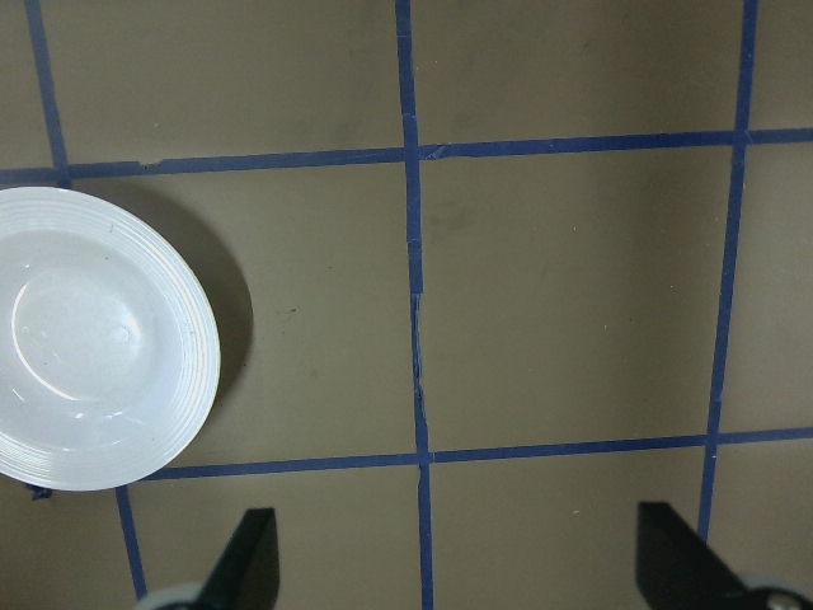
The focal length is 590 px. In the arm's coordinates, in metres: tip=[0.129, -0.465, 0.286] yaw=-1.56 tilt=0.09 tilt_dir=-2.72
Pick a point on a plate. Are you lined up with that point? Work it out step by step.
Plate: pixel (111, 348)
Spot straight below the gripper: (411, 308)
Gap right in the image ≈ -0.223 m
Gap up in the image ≈ -0.023 m
Image right, in the arm's axes = (cos(yaw), sin(yaw)) = (cos(-1.56), sin(-1.56)) = (0.011, -1.000)
Image up, in the arm's axes = (-sin(yaw), cos(yaw)) = (1.000, 0.011)
Move = gap right × image right + gap up × image up = -0.223 × (0.011, -1.000) + (-0.023) × (1.000, 0.011) = (-0.025, 0.223) m
Goal = tip + move = (0.129, -0.465) + (-0.025, 0.223) = (0.104, -0.242) m
Length of the move = √((-0.025)² + 0.223²) = 0.224 m
Lined up (within 0.02 m)? 0.224 ≥ 0.02, so no
